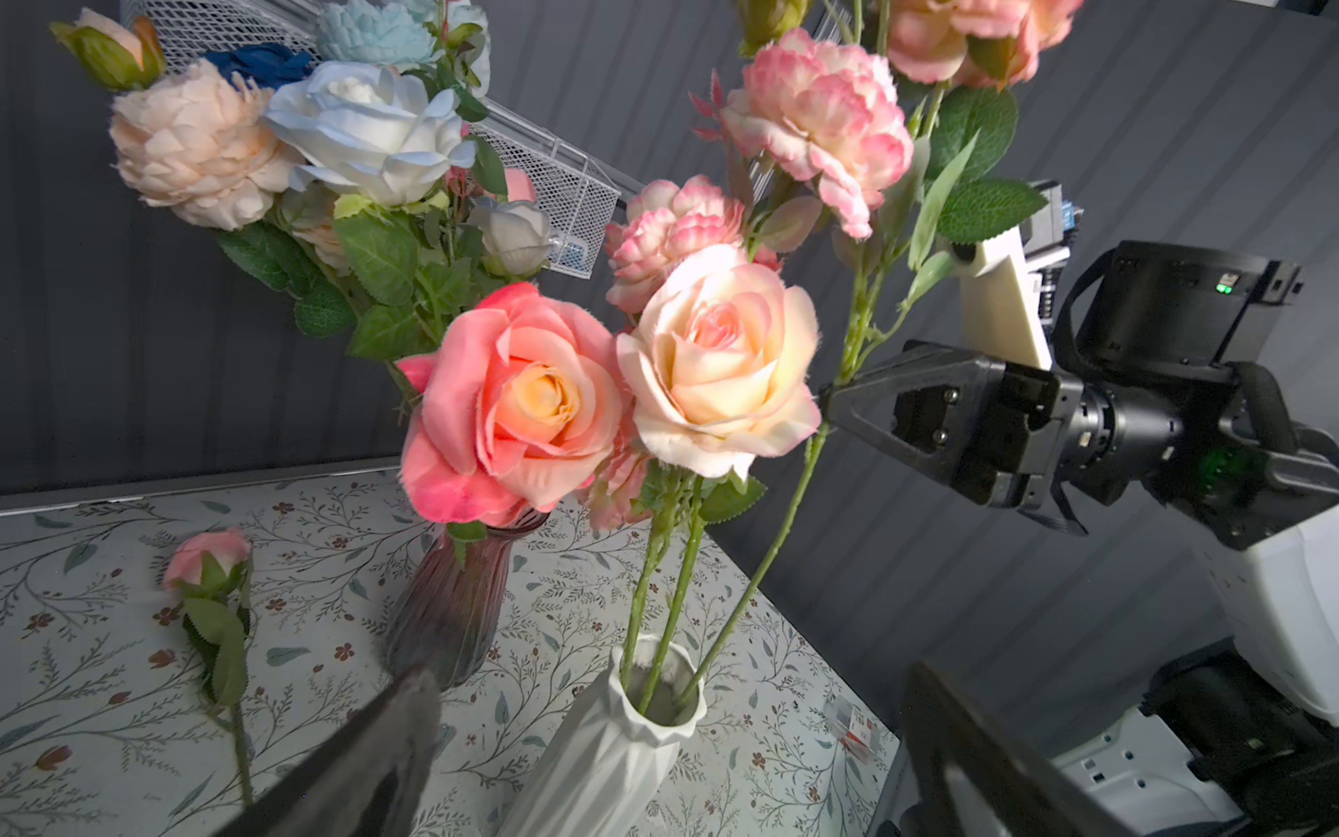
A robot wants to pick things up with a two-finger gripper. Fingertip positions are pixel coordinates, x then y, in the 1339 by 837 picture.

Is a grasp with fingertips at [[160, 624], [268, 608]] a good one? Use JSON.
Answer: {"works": true}

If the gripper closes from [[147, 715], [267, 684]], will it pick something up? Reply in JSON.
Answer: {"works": false, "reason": "slips"}

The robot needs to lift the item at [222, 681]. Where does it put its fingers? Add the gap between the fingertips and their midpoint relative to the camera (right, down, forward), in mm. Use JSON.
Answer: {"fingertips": [[165, 628], [265, 611]], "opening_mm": 63, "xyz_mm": [-395, 163, 409]}

